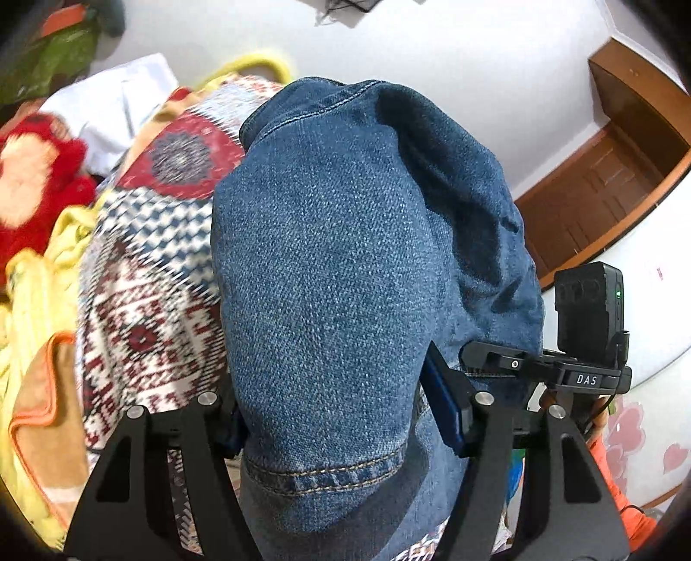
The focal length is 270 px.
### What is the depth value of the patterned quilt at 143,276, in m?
Roughly 0.243 m from the viewpoint.

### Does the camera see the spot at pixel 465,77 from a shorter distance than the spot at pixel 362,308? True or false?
false

